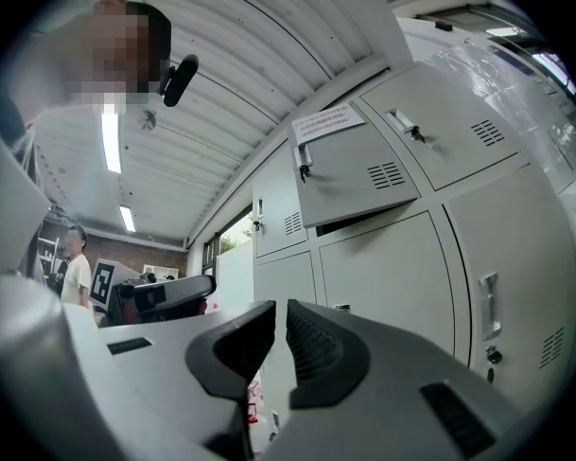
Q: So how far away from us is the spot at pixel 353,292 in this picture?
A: 0.282 m
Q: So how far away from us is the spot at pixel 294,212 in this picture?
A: 0.462 m
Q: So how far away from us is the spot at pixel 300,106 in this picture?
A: 1.188 m
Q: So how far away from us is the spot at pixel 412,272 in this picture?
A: 0.211 m
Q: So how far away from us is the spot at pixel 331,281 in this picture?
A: 0.324 m
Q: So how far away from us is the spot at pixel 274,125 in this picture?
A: 1.399 m
